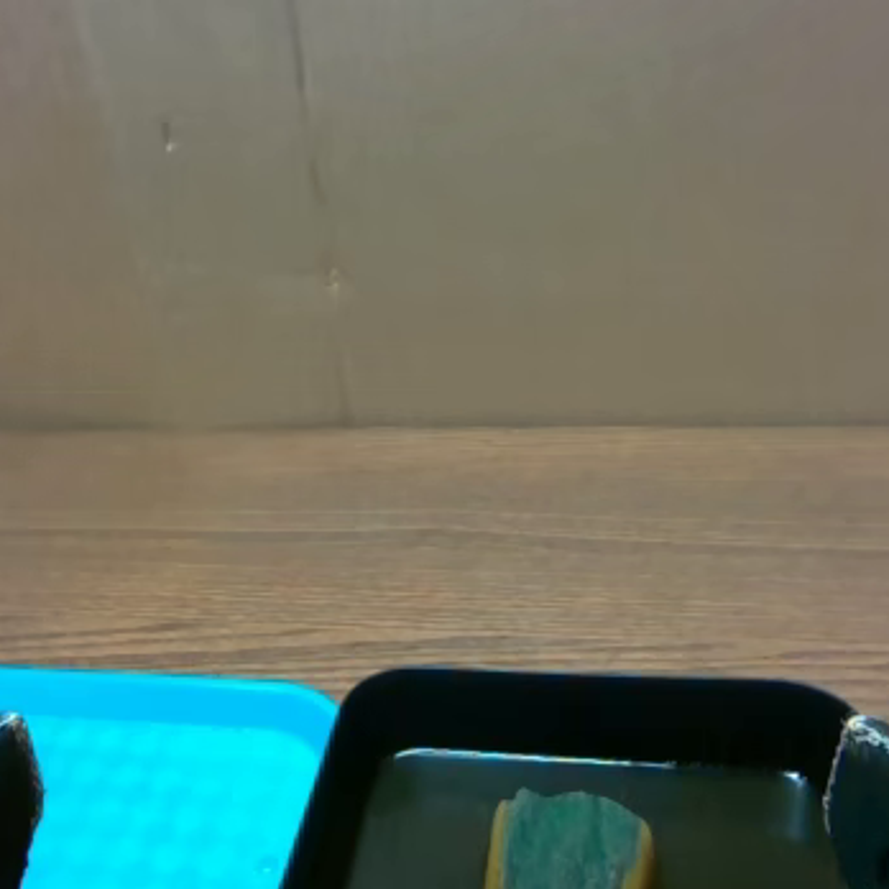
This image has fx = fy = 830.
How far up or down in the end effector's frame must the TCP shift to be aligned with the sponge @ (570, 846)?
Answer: Down by 148 mm
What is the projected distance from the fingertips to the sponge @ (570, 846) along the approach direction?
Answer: 114 mm
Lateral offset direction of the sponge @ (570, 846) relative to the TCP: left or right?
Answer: Right
